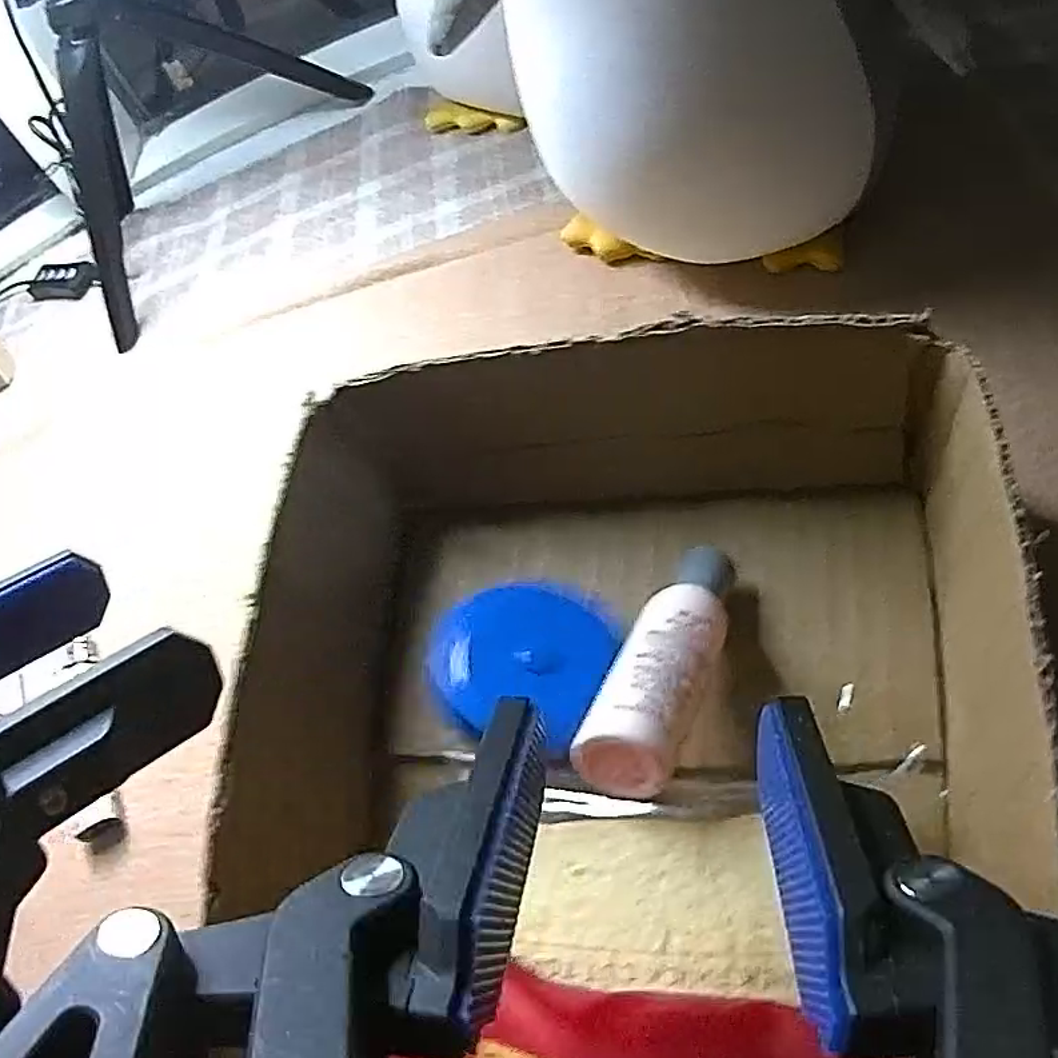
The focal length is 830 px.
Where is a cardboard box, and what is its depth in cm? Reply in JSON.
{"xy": [833, 455], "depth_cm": 22.4}
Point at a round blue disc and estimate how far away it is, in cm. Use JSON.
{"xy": [537, 642], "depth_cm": 20.7}
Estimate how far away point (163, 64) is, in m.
0.40
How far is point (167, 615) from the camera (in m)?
0.27
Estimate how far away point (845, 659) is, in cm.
21.1
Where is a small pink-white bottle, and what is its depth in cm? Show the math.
Pixel: (647, 702)
Edges: (618, 653), (705, 689)
Span in the image = sqrt((705 - 618)^2 + (689 - 653)^2) = 94 px
Physical span ≈ 2.2 cm
Distance from the camera = focal length * physical span / span in the image = 830 * 2.2 / 94 = 19.4 cm
